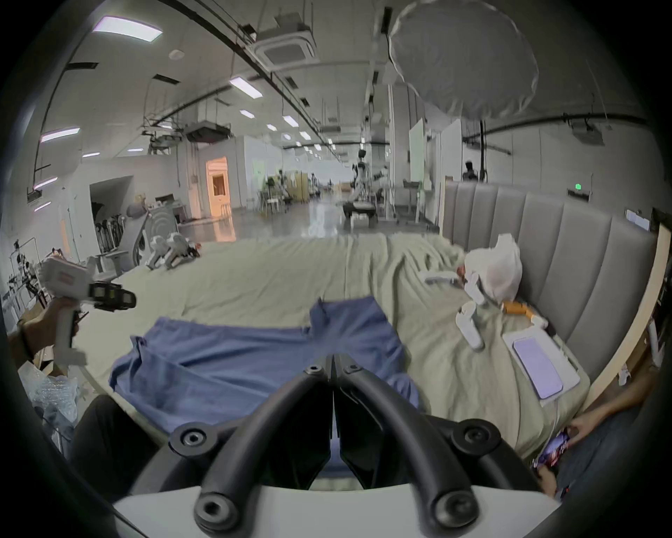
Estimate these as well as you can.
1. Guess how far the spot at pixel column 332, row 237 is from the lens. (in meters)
1.133 m
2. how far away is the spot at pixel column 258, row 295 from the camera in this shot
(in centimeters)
57.5 cm
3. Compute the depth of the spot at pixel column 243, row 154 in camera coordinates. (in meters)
5.903 m
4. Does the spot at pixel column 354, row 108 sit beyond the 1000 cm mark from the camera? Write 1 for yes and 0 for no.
0
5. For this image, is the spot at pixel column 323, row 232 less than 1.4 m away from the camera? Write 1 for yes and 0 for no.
0
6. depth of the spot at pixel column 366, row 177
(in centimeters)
382.3 cm
